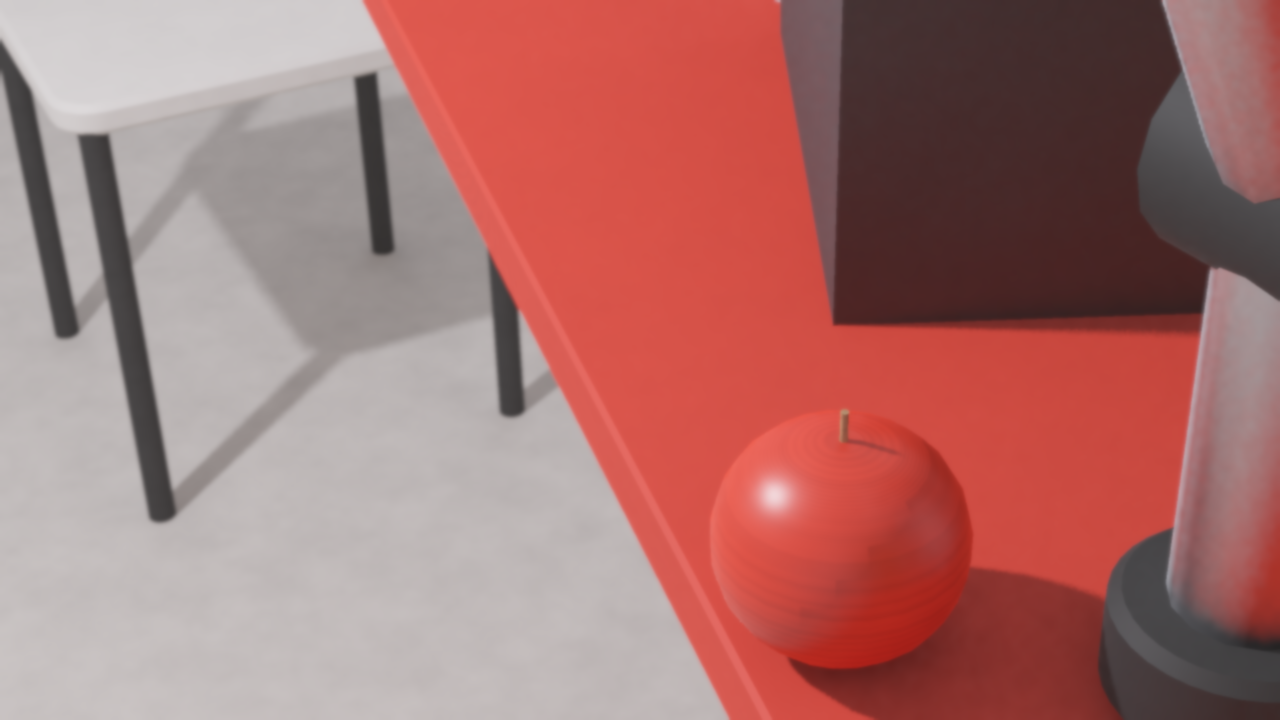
Between the spot at pixel <882, 61> and the spot at pixel <238, 85>, what's closest to the camera? Tell me briefly.
=> I'd say the spot at pixel <882, 61>.
Determine whether the spot at pixel <464, 541> is located at a distance greater than 400 cm from the camera.
=> no
how far is the spot at pixel <882, 61> from the spot at pixel <864, 147> in real life
Give it in centimeters. Tell me briefly.
=> The distance is about 3.4 cm.
Need depth of the spot at pixel <432, 235> from the camera. Give it in centimeters. Tell me briefly.
=> Depth: 261.7 cm.
Of the spot at pixel <806, 38> and the spot at pixel <934, 59>, which is a longer way from the camera? Tell me briefly.
=> My answer is the spot at pixel <806, 38>.
Give an estimate of the distance between the spot at pixel <432, 235> and the spot at pixel <806, 38>. Give it in centimeters. Tell me briefly.
=> They're about 175.3 cm apart.
Please tell me the depth of the spot at pixel <864, 147> as seen from the camera. Give it in centimeters. Tell me briefly.
=> That's 77.9 cm.
Please give distance of the spot at pixel <238, 85> from the spot at pixel <934, 59>. Give it in centimeters. Tell me briefly.
=> 128.6 cm or so.
